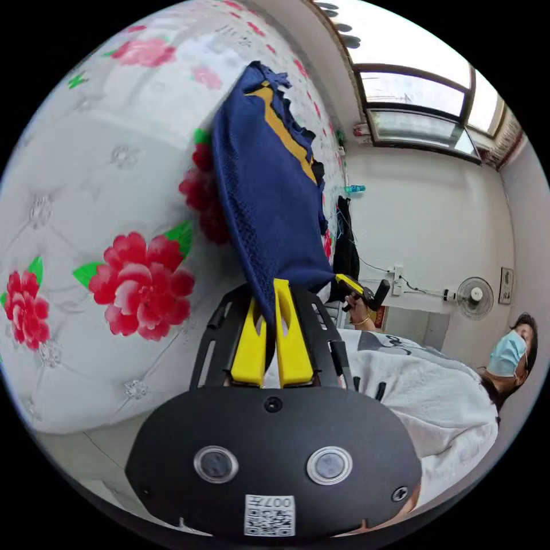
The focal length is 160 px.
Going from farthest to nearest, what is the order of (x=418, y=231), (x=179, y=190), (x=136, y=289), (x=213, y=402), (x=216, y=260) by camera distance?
(x=418, y=231) > (x=216, y=260) > (x=179, y=190) > (x=136, y=289) > (x=213, y=402)

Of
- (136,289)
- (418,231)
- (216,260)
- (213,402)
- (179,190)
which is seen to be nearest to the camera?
(213,402)

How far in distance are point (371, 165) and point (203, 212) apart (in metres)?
2.296

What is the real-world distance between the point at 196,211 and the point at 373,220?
6.633ft

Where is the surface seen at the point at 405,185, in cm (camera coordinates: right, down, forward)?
(152.3, -112.9, 136.0)

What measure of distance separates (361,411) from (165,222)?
251mm

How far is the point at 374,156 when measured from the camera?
4.842 ft

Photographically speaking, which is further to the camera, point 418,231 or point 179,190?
point 418,231

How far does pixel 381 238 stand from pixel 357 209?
1.497 ft

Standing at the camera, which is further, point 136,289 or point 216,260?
point 216,260

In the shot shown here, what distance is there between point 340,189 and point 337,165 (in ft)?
0.816

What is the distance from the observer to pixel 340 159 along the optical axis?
150.2 cm

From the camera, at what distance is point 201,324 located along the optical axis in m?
0.231

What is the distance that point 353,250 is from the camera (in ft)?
3.951

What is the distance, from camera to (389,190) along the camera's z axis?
148.9cm

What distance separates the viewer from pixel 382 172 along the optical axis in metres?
1.483

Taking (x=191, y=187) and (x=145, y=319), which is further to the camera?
(x=191, y=187)

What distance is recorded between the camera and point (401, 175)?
1.356m

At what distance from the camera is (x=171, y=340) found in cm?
18.4

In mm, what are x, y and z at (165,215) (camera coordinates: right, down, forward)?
(-147, -84, 170)

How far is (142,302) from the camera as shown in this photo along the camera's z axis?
154 millimetres

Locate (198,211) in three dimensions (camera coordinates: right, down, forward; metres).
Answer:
(-0.119, -0.102, 0.211)

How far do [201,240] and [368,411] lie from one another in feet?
0.847
